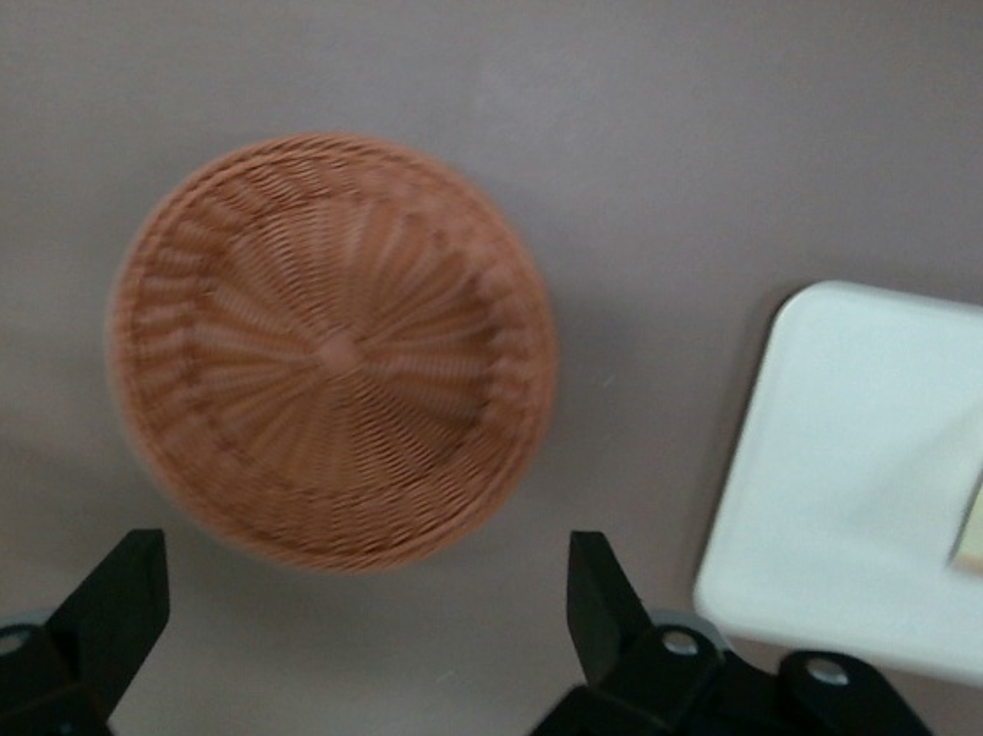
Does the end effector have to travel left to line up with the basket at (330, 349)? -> Yes.
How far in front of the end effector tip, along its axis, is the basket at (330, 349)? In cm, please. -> It's 32.4 cm.
